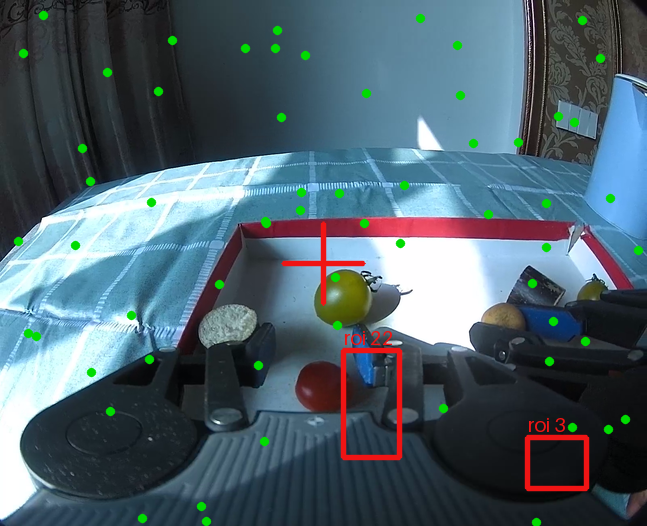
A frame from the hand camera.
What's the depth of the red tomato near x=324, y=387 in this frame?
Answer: Approximately 5.1 inches.
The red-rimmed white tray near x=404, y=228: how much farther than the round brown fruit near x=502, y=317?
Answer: Approximately 3.0 inches.
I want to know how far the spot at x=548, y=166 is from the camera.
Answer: Approximately 17.7 inches.
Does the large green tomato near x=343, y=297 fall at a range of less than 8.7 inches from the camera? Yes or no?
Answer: Yes.
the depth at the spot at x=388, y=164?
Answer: Approximately 16.7 inches.
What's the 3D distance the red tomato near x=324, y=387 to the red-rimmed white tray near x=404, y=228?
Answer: Approximately 5.6 inches.
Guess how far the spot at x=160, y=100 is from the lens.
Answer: Approximately 36.4 inches.
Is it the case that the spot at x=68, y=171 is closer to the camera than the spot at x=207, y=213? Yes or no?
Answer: No.
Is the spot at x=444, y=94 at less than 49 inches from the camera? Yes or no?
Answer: Yes.
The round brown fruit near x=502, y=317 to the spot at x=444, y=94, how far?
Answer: Approximately 35.3 inches.
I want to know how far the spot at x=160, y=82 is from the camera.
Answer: Approximately 35.5 inches.
